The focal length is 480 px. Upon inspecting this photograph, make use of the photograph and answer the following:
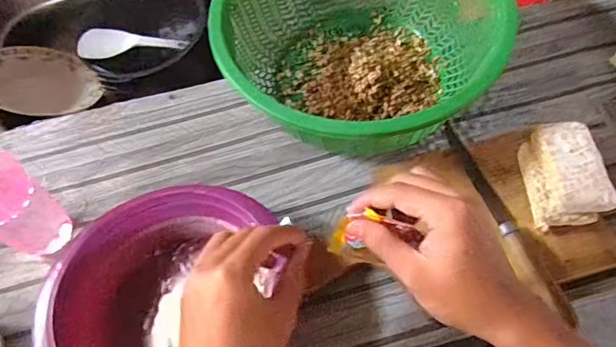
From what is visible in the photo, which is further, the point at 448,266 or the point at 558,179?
the point at 558,179

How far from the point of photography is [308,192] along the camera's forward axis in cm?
58.2

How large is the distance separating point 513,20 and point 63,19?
2.586 feet

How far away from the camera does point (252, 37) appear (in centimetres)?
62.8

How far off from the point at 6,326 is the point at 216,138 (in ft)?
1.013

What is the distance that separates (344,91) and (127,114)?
0.295 metres

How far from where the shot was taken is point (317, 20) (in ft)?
2.223

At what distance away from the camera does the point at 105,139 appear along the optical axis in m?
0.639

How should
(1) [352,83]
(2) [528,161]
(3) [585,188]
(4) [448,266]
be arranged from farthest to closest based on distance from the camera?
(1) [352,83] → (2) [528,161] → (3) [585,188] → (4) [448,266]

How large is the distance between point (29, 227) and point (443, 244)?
1.394 ft

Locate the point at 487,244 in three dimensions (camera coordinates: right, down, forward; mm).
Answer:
(125, 49, 336)

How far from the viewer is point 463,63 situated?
61.1 centimetres

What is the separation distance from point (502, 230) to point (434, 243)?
0.626 ft

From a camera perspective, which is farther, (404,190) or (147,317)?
(147,317)

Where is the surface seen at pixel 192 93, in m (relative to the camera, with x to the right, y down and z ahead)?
(-0.158, -0.111, 0.659)

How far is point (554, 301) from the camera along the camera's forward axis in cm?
45.1

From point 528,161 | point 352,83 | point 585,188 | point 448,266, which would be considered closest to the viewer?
point 448,266

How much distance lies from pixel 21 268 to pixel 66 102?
1.234 ft

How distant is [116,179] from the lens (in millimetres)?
607

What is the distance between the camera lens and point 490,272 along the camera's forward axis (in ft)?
1.087

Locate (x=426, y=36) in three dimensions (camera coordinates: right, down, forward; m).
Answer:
(0.162, -0.188, 0.653)

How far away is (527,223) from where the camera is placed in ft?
1.680

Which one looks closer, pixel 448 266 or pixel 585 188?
pixel 448 266
